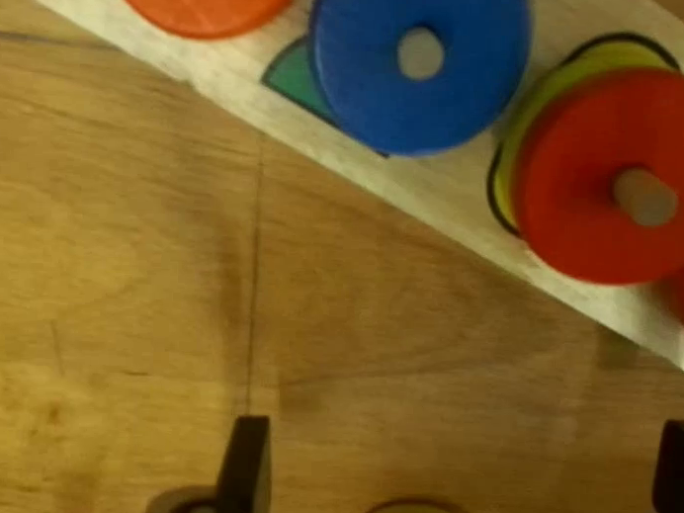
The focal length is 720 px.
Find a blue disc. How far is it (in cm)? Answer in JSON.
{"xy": [412, 118], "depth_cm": 12.6}
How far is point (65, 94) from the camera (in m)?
0.150
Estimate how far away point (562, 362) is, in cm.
17.3
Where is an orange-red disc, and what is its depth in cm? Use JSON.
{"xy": [641, 118], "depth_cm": 11.5}
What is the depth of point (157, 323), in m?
0.173
